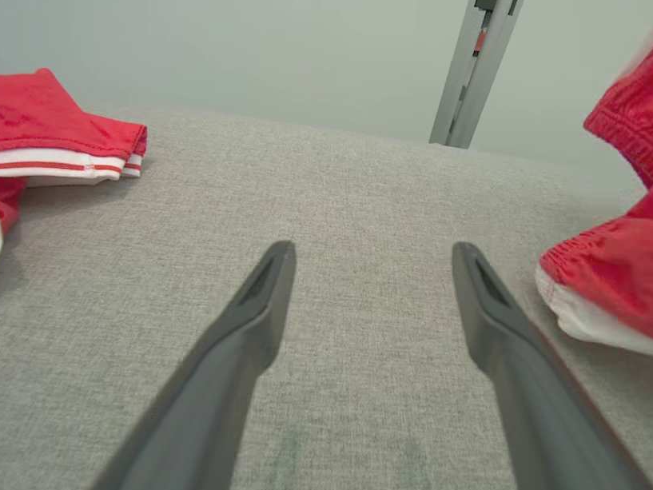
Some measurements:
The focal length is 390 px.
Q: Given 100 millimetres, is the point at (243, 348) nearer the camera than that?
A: Yes.
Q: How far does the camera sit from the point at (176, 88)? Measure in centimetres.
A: The point at (176, 88) sits about 64.2 centimetres away.
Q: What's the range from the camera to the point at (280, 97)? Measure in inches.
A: I'd say 25.3 inches.
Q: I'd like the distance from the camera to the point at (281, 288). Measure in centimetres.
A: Somewhere near 9.1 centimetres.
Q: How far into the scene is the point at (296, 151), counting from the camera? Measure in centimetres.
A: That's 32.9 centimetres.
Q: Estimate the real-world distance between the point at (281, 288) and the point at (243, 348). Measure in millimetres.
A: Somewhere around 19 millimetres.
